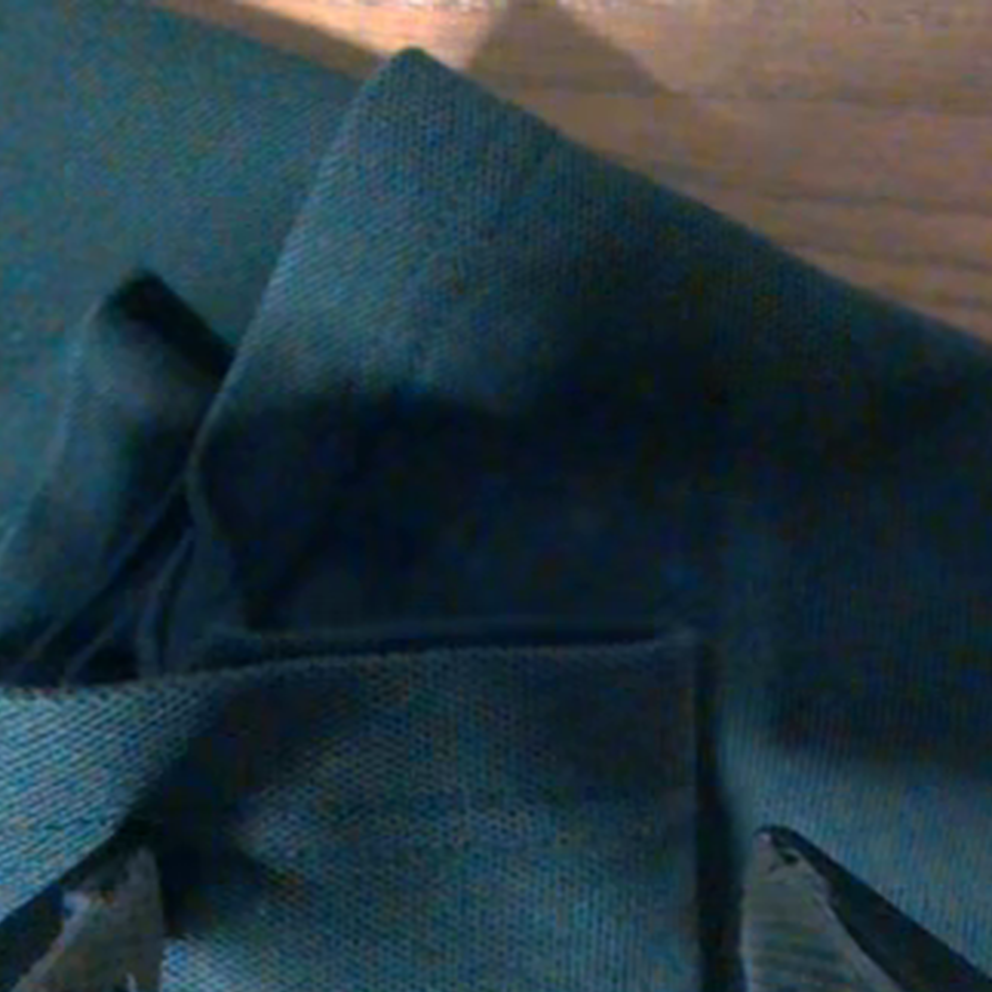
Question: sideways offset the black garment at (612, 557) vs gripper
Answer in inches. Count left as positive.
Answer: -0.8

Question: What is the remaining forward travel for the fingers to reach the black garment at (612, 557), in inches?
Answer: 1.6

